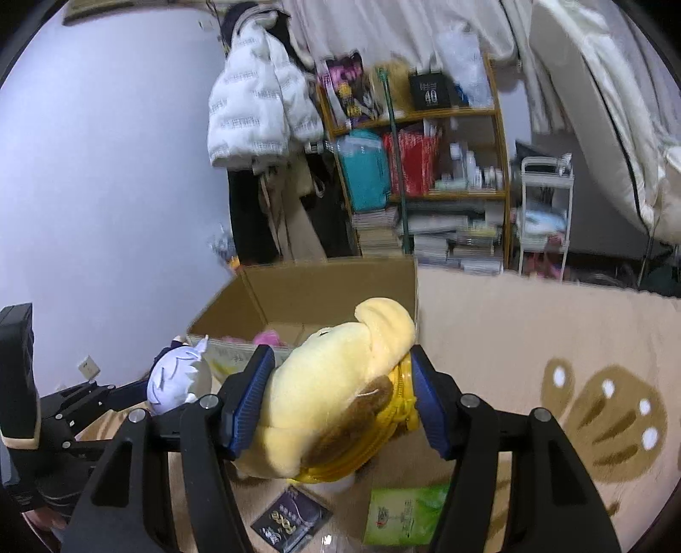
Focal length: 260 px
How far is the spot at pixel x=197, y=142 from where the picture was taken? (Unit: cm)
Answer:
102.1 cm
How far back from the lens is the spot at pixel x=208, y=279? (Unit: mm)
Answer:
1192 mm
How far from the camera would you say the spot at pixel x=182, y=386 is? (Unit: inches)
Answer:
5.8 in
